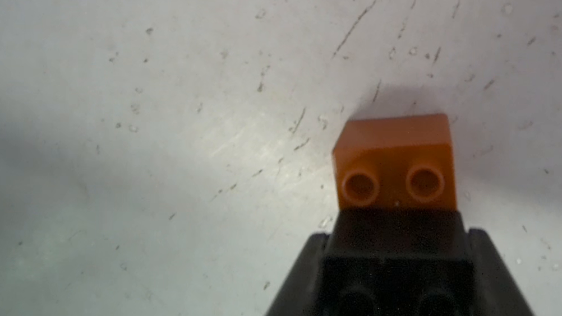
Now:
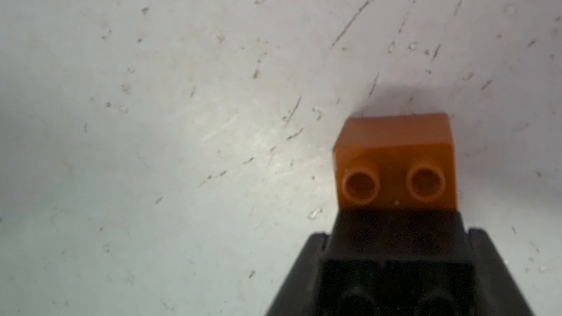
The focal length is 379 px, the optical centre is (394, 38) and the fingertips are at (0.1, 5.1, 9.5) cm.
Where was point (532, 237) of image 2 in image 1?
[543, 235]
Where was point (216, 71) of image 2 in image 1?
[222, 86]
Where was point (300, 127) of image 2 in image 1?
[306, 137]
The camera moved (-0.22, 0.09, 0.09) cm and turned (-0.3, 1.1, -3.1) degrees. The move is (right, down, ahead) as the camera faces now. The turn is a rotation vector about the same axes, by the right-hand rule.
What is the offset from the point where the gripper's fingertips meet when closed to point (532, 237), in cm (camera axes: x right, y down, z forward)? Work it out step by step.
In image 1: (543, 235)
Lens distortion: small
Without the rotation = (543, 235) rotated by (0.3, -1.1, 3.1) degrees = (524, 239)
Disparity in x = 524 - 532 = -8 px, too small to triangulate
Estimated depth ≈ 12.0 cm
Right of the camera ≈ 4.4 cm
Down from the camera ≈ 5.9 cm
Offset = (right, down, depth) - fingertips = (4.4, 5.9, 12.0) - (0.1, 5.1, 9.5) = (4.3, 0.8, 2.5) cm
Between the fingers? no
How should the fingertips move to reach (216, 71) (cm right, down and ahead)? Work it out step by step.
In image 1: (222, 86)
Lens distortion: small
Without the rotation = (222, 86) rotated by (0.3, -1.1, 3.1) degrees = (211, 75)
Disparity in x = 211 - 216 = -5 px, too small to triangulate
Estimated depth ≈ 11.7 cm
Right of the camera = (x - centre x) · depth / focal length = (216 - 394) · 11.7 / 379 = -5.5 cm
Down from the camera = (y - centre y) · depth / focal length = (71 - 38) · 11.7 / 379 = 1.0 cm
Offset = (right, down, depth) - fingertips = (-5.5, 1.0, 11.7) - (0.1, 5.1, 9.5) = (-5.6, -4.1, 2.2) cm
Between the fingers? no
